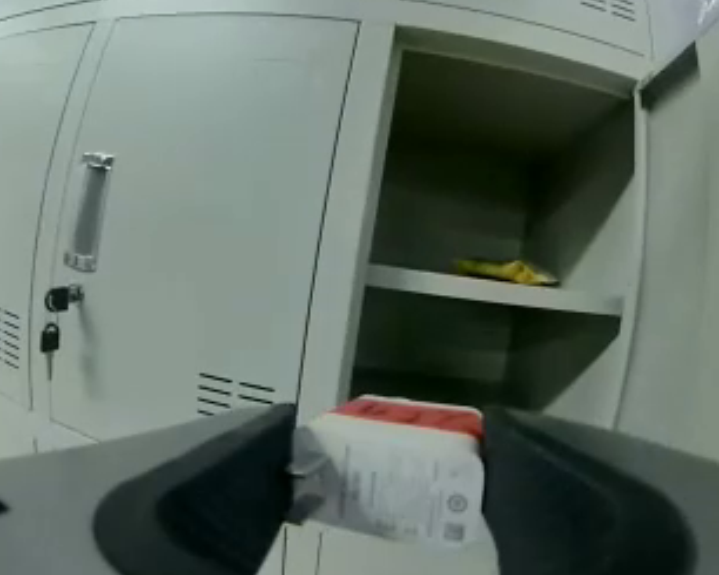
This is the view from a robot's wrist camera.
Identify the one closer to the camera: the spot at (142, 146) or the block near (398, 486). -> the block near (398, 486)
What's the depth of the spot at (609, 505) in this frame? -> 2.0 in
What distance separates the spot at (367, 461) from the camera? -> 3.8 in
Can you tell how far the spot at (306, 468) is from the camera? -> 3.9 in
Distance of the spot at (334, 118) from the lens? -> 10.4 in
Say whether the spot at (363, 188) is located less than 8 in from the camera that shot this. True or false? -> false
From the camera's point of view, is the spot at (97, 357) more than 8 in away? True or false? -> true
